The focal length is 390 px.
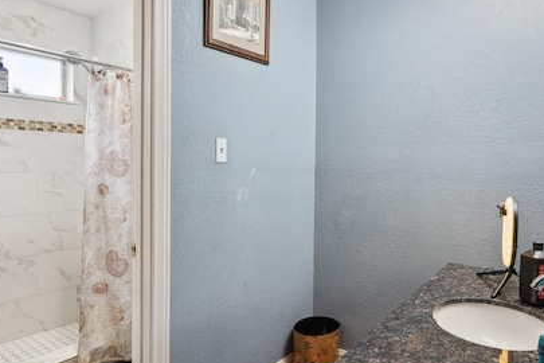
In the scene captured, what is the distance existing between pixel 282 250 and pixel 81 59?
1751 millimetres

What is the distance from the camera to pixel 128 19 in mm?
2731

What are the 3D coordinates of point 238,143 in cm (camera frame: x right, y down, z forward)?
(-17, -19, 192)

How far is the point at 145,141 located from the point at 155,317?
2.27 ft

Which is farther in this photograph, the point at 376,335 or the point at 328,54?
the point at 328,54

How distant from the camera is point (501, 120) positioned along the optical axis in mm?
1894

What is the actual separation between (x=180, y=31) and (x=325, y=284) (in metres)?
1.69

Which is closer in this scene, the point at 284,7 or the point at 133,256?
the point at 133,256

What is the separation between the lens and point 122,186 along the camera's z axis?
2.48 metres

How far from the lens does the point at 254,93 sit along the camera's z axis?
200 cm

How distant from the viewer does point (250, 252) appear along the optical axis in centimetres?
204

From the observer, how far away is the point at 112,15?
2868mm

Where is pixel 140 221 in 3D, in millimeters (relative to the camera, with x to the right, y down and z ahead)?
(-521, 154, 1546)

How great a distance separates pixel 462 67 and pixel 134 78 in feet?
5.15

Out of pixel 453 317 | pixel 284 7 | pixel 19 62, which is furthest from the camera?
pixel 19 62

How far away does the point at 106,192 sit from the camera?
2469mm

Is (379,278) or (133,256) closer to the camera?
(133,256)

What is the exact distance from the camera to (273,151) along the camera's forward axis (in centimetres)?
215

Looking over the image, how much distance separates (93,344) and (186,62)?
1.80 metres

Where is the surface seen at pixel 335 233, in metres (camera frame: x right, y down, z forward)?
(0.38, 0.31, 2.43)

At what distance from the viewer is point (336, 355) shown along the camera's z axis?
7.52 feet

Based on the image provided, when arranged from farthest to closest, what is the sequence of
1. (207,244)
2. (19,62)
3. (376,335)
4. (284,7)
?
(19,62) → (284,7) → (207,244) → (376,335)

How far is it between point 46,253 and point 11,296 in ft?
1.07
